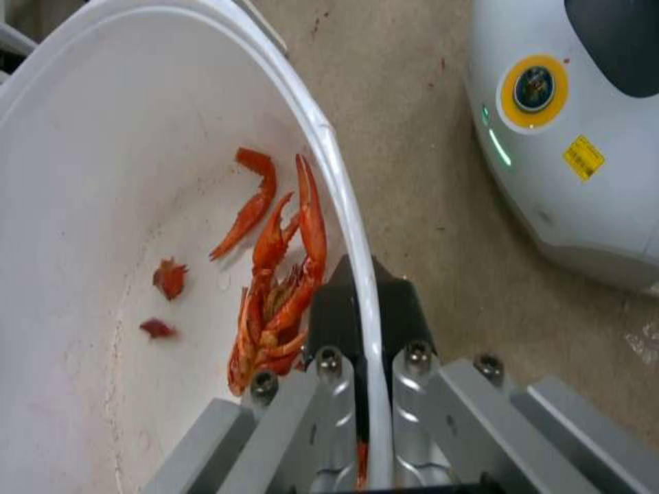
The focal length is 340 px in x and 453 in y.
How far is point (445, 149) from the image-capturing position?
2.569 ft

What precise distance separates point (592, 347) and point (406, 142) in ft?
1.624

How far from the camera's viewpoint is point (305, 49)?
3.290 feet

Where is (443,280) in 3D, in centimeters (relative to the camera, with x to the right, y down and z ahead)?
(25.7, 5.5, 75.2)

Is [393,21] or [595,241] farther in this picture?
[393,21]

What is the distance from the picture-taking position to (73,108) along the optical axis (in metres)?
0.193

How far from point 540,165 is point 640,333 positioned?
33.4 cm

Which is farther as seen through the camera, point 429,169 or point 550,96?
point 429,169

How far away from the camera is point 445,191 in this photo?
2.538 feet

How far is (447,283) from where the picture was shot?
2.456 feet

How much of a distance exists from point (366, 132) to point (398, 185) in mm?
146

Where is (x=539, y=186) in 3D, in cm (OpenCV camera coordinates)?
(31.7, -7.1, 50.4)

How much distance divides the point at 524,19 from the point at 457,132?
0.283 metres

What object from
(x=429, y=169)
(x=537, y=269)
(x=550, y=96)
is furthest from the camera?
(x=429, y=169)

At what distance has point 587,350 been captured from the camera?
62.3cm

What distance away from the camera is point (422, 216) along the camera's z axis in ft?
2.592

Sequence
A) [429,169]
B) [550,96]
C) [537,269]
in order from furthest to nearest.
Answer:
[429,169] → [537,269] → [550,96]

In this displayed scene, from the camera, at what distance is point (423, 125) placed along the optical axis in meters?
0.814

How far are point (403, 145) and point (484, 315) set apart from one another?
0.352 meters

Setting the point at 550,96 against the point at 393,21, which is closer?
the point at 550,96

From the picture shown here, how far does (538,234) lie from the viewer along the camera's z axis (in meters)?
0.576

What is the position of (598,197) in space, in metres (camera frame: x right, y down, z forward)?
(0.365, -0.052, 0.451)

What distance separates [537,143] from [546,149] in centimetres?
1.3
